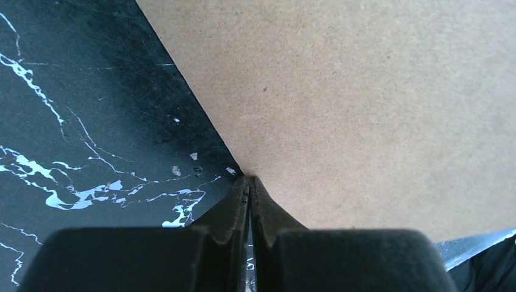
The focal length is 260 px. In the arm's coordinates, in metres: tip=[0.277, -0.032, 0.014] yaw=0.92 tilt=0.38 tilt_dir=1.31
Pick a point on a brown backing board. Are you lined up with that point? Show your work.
Brown backing board: at (355, 91)
Spot straight below the gripper: (249, 179)
Gap right in the image ≈ 0.053 m
Gap up in the image ≈ 0.049 m
Image right, in the arm's axes = (cos(yaw), sin(yaw)) = (cos(0.92), sin(0.92)) = (0.606, 0.796)
Image up, in the arm's axes = (-sin(yaw), cos(yaw)) = (-0.796, 0.606)
Move = gap right * image right + gap up * image up = 0.053 * (0.606, 0.796) + 0.049 * (-0.796, 0.606) = (-0.007, 0.072) m
Target = tip + move = (0.277, -0.032) + (-0.007, 0.072) = (0.270, 0.040) m
Length of the move = sqrt((-0.007)^2 + 0.072^2) = 0.072 m
Lined up (within 0.02 m)? 0.072 >= 0.02, so no
